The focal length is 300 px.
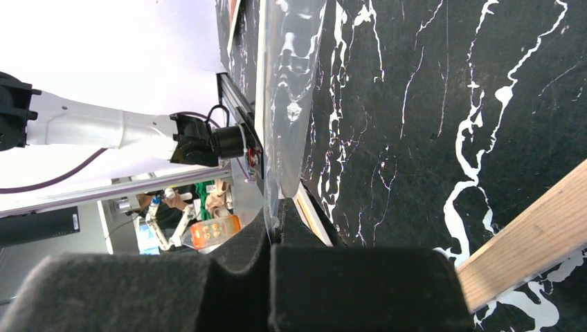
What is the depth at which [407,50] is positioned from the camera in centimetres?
16.8

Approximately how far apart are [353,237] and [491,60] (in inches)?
7.05

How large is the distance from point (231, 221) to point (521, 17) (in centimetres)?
89.5

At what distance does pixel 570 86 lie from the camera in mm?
102

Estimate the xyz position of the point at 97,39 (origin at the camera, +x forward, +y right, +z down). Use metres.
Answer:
(0.668, -0.441, -0.291)

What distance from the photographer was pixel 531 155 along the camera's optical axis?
11.7 centimetres

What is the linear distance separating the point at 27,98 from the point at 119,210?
741mm

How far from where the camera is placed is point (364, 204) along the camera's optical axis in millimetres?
240

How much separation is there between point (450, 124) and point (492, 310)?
0.307 feet

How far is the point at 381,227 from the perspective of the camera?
22.3 cm

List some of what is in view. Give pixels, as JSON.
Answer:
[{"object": "pane", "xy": [291, 83]}]

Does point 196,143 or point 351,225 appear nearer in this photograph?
point 351,225

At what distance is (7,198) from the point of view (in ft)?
2.486

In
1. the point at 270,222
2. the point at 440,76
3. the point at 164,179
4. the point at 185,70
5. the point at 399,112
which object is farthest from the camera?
the point at 164,179

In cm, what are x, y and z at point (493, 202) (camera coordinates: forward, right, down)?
(13.6, 9.1, 1.5)

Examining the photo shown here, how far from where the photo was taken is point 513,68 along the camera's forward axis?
0.387 feet

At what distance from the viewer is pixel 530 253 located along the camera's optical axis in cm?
10.3

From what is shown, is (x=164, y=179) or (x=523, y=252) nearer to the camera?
(x=523, y=252)
